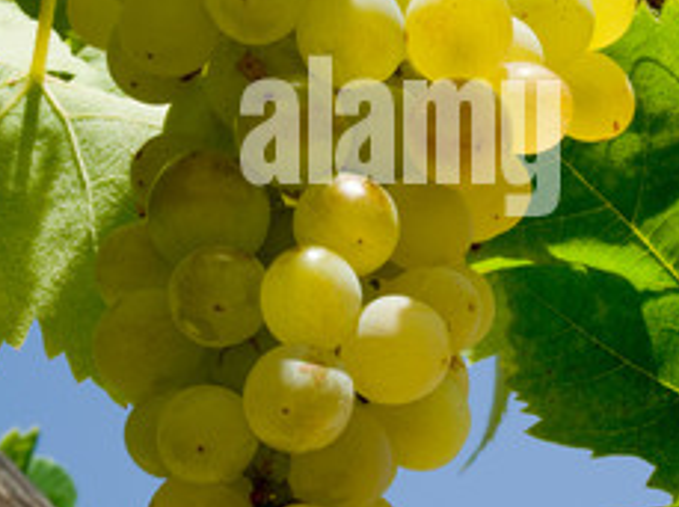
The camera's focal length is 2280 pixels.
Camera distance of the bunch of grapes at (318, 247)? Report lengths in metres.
0.370 m
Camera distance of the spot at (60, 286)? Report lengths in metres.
0.469 m
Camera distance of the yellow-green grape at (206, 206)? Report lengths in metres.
0.376 m
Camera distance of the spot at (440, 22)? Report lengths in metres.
0.384 m
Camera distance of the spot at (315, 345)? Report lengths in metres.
0.364 m
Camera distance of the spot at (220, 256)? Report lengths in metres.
0.372 m
